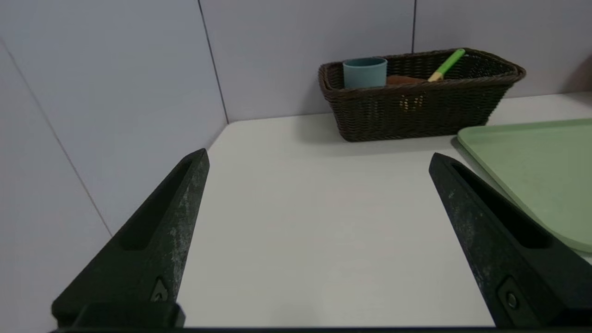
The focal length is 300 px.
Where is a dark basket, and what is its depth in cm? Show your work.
Location: (419, 108)
Opposite edges: (329, 105), (513, 84)
Size in the image = √((513 − 329)² + (105 − 84)²) = 185 px
Actual size ≈ 26.1 cm
Depth = focal length × actual size / size in the image = 300 × 26.1 / 185 = 42.3 cm
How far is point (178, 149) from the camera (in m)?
0.48
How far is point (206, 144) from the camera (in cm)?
57.7
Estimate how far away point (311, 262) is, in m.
0.28
